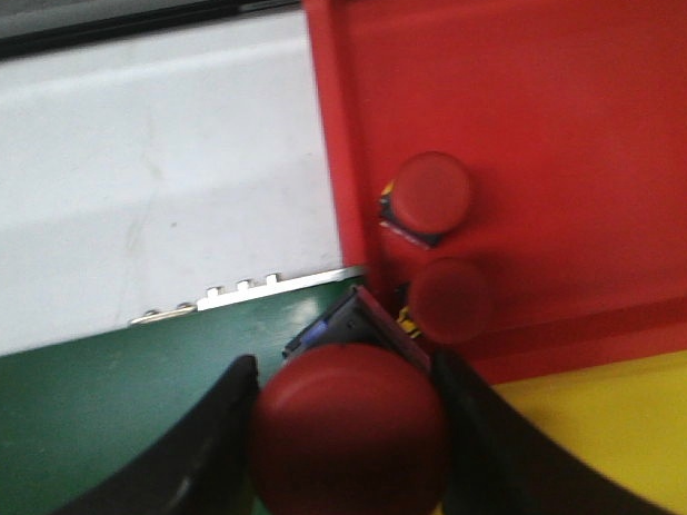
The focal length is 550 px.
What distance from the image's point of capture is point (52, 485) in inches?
9.76

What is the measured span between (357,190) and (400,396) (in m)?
0.209

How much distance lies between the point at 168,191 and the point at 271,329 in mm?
128

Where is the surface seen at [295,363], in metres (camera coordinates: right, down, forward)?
(-0.009, 0.019, 0.098)

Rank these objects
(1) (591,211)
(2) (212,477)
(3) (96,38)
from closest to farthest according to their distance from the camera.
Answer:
(2) (212,477) → (1) (591,211) → (3) (96,38)

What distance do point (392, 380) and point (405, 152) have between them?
9.60 inches

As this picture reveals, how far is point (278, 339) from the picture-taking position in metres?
0.250

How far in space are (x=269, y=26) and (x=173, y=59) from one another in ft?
0.203

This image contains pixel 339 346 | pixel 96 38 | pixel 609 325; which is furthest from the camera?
pixel 96 38

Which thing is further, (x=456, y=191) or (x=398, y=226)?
(x=398, y=226)

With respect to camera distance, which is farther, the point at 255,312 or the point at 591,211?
the point at 591,211

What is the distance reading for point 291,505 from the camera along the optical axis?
0.300ft

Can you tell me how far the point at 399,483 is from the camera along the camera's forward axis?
0.091 meters

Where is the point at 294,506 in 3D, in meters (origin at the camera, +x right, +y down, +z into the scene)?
(-0.008, 0.041, 0.091)

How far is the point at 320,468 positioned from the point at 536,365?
0.217m

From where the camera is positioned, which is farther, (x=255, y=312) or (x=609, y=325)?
(x=609, y=325)

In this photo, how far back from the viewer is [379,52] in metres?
0.329

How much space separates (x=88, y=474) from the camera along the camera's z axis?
0.248m

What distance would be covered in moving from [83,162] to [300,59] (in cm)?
14.5

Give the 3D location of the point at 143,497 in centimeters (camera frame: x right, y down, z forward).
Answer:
(-2.4, 2.9, 6.7)

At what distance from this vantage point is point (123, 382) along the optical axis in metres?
0.250

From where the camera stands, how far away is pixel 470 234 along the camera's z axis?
1.034 feet

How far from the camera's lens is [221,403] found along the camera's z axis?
0.092m
